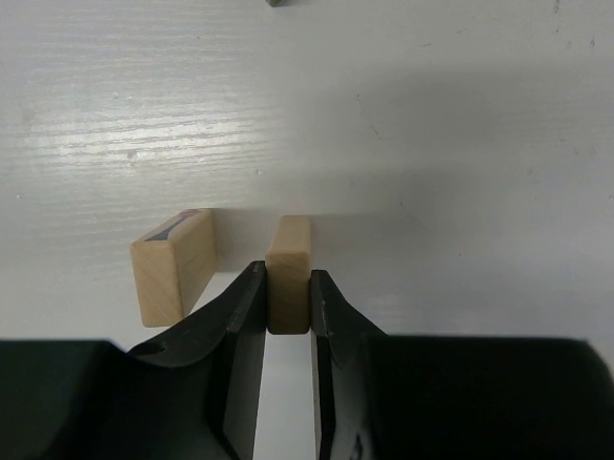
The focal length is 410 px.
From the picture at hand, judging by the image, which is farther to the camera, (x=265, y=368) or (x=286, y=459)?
(x=286, y=459)

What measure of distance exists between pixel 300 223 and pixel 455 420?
14.8 cm

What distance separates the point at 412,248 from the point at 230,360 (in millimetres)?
144

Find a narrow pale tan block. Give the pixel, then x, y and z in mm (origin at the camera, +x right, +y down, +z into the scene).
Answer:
[289, 248], at (-6, 6, 135)

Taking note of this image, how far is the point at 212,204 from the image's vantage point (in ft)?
0.619

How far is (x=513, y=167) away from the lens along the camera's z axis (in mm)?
188

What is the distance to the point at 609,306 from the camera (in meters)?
0.203

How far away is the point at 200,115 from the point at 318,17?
65 mm

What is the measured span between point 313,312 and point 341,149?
0.339 feet

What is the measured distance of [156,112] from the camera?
179 mm

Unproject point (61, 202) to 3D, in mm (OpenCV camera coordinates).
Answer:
(-112, -13, 187)

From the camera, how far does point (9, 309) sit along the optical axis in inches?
7.78

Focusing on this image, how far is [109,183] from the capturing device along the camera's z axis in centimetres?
18.6

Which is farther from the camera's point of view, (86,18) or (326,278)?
(86,18)

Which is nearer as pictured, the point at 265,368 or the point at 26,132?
the point at 265,368

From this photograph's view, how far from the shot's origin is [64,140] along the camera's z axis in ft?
0.594

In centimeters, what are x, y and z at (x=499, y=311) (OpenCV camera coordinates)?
(9.5, 4.0, 20.3)

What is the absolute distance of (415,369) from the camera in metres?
0.033
